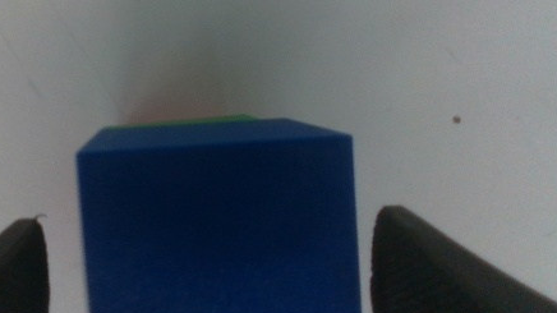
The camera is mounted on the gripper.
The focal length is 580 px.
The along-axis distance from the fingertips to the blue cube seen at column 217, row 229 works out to 1.6 cm.
